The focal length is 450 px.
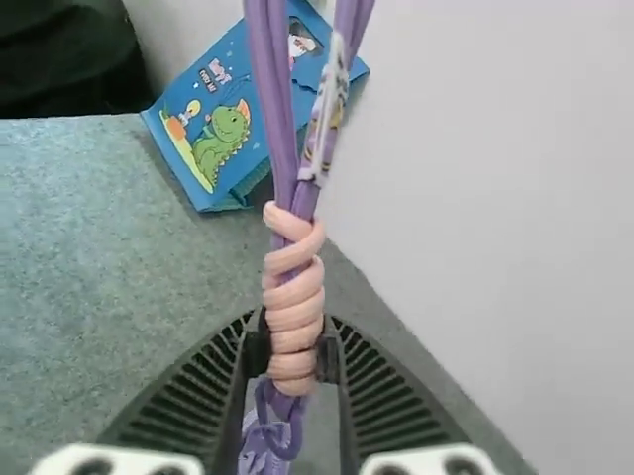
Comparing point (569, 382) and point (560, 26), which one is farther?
point (569, 382)

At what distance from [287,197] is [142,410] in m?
0.055

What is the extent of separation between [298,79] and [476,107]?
0.215m

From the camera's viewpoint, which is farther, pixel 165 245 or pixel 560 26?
pixel 165 245

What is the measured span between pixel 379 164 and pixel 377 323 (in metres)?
0.193

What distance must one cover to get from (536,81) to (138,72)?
628mm

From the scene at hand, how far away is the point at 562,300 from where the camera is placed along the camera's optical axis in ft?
1.388

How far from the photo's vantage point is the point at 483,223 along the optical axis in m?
0.461

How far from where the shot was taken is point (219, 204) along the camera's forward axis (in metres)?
0.556

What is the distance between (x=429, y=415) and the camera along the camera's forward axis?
85mm

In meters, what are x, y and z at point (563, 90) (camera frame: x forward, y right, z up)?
(0.382, 0.201, 0.126)

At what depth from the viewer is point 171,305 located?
1.496 feet

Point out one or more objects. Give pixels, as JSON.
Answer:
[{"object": "pink cord", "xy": [291, 297]}]

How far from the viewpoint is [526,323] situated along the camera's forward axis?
1.488 ft

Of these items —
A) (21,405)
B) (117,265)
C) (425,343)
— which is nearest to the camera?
(21,405)

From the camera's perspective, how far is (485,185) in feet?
1.478

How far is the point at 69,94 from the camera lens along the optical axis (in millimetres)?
666

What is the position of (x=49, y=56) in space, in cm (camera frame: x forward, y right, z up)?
(63.0, -39.1, 25.6)
